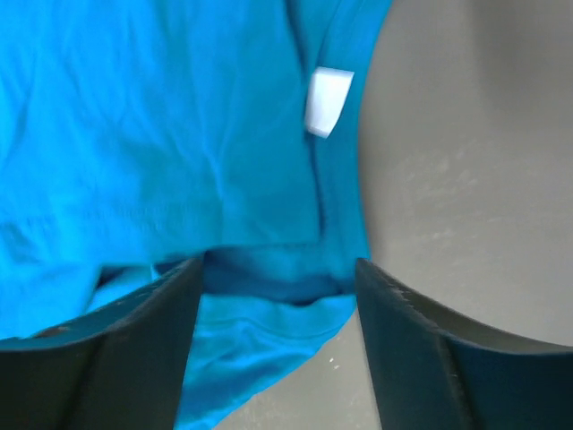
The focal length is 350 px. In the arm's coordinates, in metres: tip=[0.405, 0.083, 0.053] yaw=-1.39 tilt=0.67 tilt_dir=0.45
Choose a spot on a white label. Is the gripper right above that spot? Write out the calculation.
White label: at (327, 100)
Where the gripper would land: (290, 245)
Gap right in the picture ≈ 0.016 m
Gap up in the picture ≈ 0.069 m
Picture right, in the arm's axes = (cos(yaw), sin(yaw)) = (cos(-1.39), sin(-1.39)) = (0.180, -0.984)
Picture up, in the arm's axes = (-sin(yaw), cos(yaw)) = (0.984, 0.180)
Move = gap right × picture right + gap up × picture up = 0.016 × (0.180, -0.984) + 0.069 × (0.984, 0.180) = (0.071, -0.003) m
Target = tip + move = (0.405, 0.083) + (0.071, -0.003) = (0.476, 0.080) m
Length of the move = √(0.071² + (-0.003)²) = 0.071 m
Lined up (within 0.02 m)? 0.071 ≥ 0.02, so no
